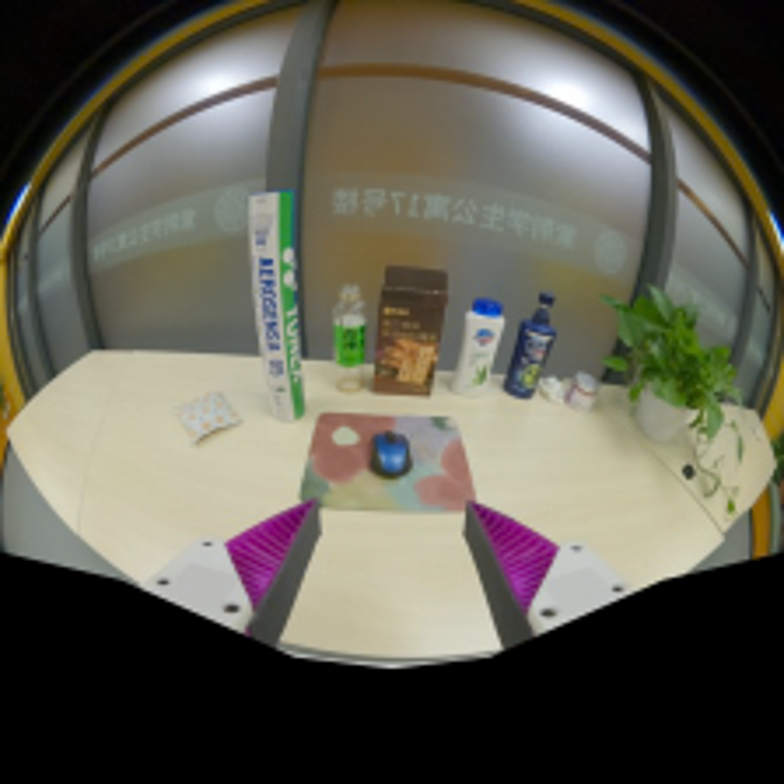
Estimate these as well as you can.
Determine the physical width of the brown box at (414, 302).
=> 4.2 inches.
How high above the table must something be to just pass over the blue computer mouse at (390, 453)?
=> 1.6 inches.
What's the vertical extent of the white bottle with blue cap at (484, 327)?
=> 7.7 inches.
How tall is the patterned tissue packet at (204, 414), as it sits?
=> 1.0 inches.
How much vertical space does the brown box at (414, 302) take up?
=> 9.6 inches.
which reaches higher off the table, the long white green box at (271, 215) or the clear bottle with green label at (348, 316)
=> The long white green box.
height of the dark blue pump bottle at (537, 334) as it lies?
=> 6.8 inches.
